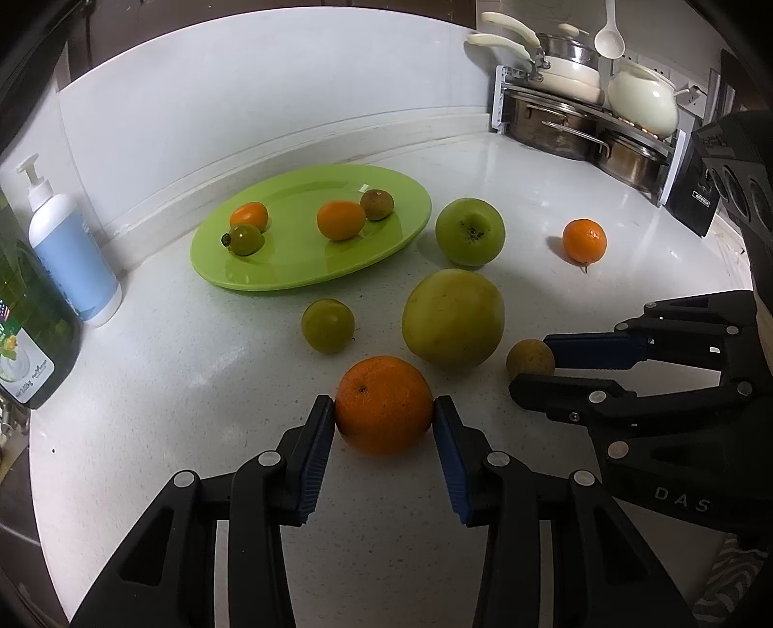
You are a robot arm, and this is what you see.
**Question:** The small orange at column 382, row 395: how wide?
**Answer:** It measures about 4cm.

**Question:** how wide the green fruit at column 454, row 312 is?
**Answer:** Approximately 5cm.

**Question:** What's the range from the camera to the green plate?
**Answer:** Somewhere near 22cm.

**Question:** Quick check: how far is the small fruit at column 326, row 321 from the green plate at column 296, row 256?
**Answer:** Close to 9cm.

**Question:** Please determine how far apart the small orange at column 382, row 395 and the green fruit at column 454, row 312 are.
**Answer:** Estimated: 5cm.

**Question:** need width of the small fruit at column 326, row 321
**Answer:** Looks like 3cm.

